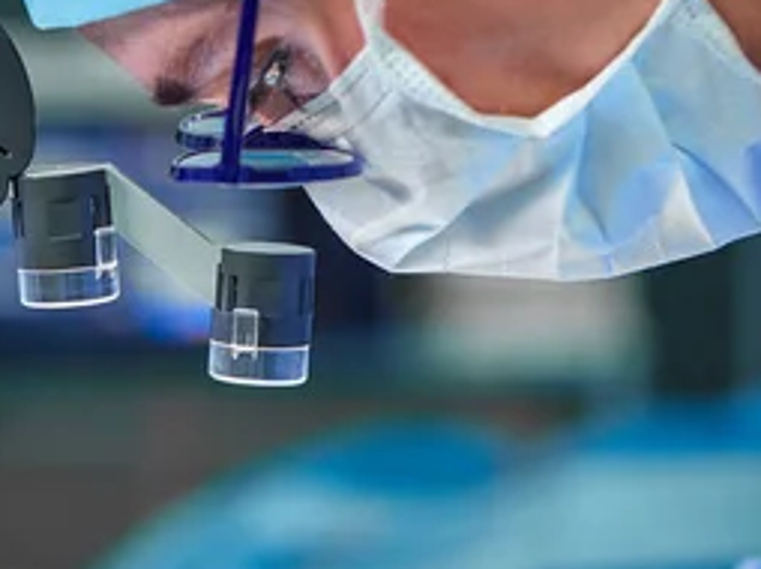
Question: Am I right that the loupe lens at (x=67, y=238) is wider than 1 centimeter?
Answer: yes

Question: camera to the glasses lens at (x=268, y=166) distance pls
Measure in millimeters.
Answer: 746 millimeters

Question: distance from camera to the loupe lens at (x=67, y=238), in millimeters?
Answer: 754 millimeters

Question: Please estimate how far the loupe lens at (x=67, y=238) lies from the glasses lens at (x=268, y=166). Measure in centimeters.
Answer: 5.2 centimeters

